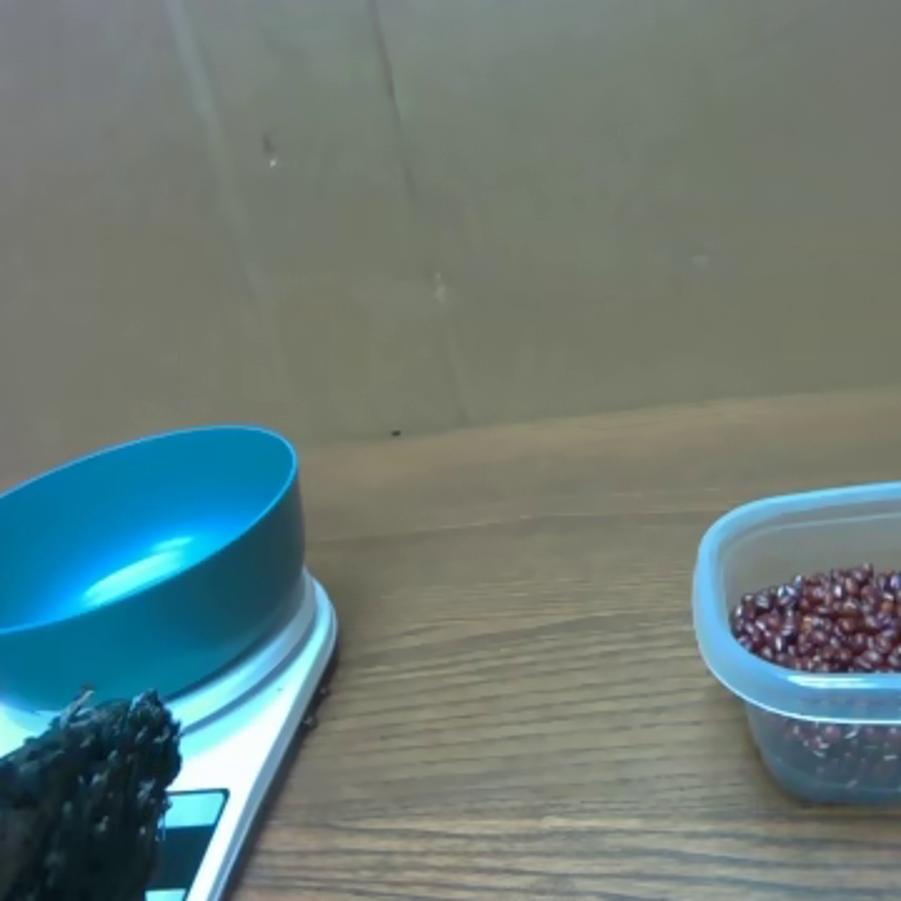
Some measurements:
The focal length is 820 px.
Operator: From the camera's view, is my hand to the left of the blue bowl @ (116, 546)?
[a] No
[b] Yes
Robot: [a] No
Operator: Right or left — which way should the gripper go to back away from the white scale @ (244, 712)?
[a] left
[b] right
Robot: [b] right
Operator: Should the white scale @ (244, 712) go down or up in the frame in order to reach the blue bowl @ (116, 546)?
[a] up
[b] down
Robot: [a] up
